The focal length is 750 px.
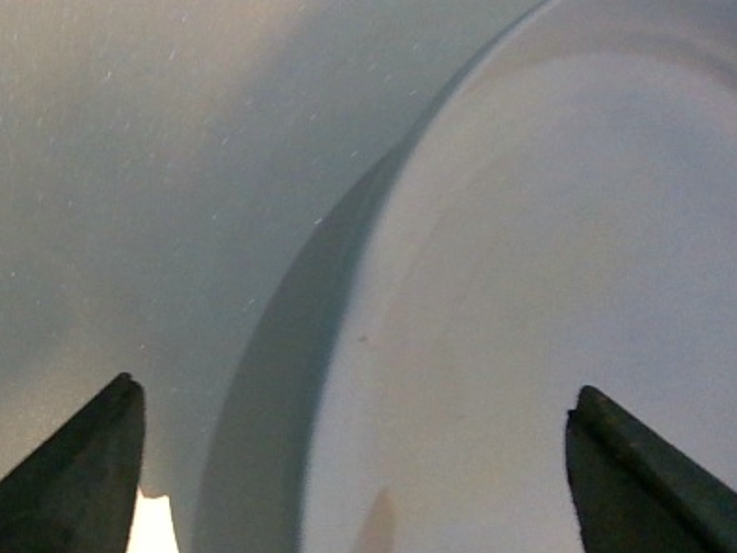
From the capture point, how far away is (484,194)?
0.151m

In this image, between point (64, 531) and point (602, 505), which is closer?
point (64, 531)

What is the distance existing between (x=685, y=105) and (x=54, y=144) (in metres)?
0.143

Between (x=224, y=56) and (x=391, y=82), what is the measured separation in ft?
0.113

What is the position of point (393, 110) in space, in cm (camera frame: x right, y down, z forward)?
(0.5, -3.3, 14.6)

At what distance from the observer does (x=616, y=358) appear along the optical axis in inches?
6.80

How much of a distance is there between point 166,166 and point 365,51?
0.046 m

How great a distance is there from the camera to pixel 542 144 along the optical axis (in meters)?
0.158

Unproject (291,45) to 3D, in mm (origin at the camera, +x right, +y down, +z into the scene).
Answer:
(-14, -43, 135)

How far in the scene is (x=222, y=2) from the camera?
0.128 m

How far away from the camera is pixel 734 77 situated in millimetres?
185

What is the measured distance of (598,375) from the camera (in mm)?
169

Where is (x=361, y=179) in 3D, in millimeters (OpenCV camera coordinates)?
(-1, -19, 143)

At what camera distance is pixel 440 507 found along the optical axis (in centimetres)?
14.8

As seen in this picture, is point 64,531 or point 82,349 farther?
point 82,349

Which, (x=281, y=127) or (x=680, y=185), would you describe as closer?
(x=281, y=127)

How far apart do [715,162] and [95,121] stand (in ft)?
0.487

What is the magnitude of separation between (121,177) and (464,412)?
0.079 meters

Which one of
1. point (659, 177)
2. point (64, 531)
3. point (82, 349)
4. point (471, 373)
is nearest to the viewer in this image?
point (64, 531)

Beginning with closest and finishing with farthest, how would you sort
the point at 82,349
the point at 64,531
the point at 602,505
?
1. the point at 64,531
2. the point at 602,505
3. the point at 82,349

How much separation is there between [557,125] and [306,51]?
5.7cm

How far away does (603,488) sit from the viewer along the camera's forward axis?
9.6 centimetres

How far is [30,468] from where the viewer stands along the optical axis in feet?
0.256
